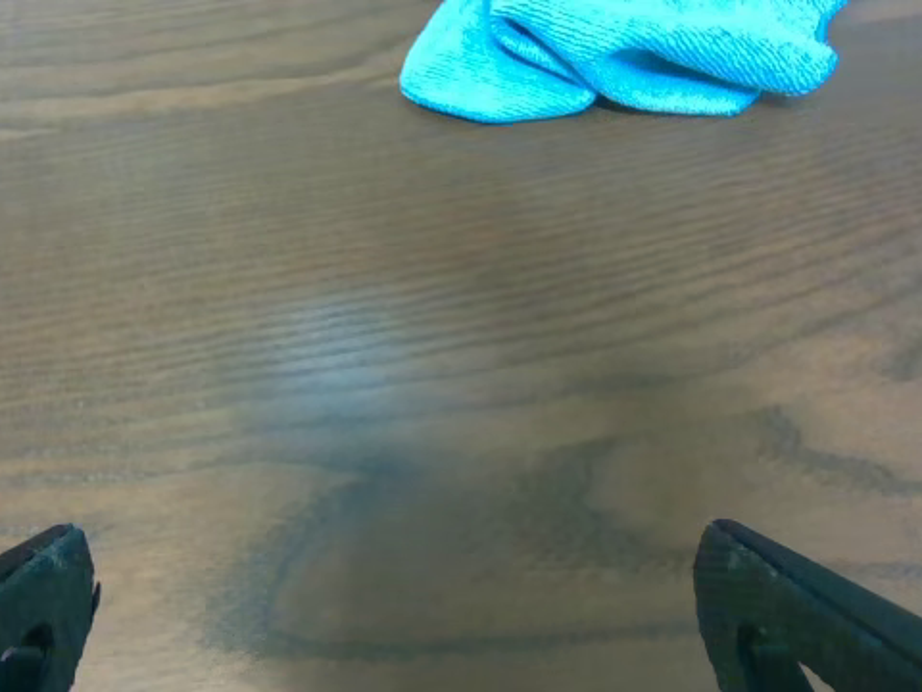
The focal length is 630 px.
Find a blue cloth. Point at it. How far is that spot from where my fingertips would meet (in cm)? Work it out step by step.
Where the fingertips would meet: pixel (383, 572), depth ≈ 9.5 cm
Blue cloth: pixel (515, 60), depth ≈ 25.9 cm
Ahead = object depth − fingertip depth = 25.9 − 9.5 = 16.4 cm
Right of the fingertips ≈ 5.5 cm
Down from the fingertips ≈ -15.3 cm
Distance = √(ahead² + right² + down²) = √(16.4² + 5.5² + (-15.3)²) = 23.1 cm
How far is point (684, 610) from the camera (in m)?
0.170
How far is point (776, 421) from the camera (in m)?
0.197
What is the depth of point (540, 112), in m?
0.264
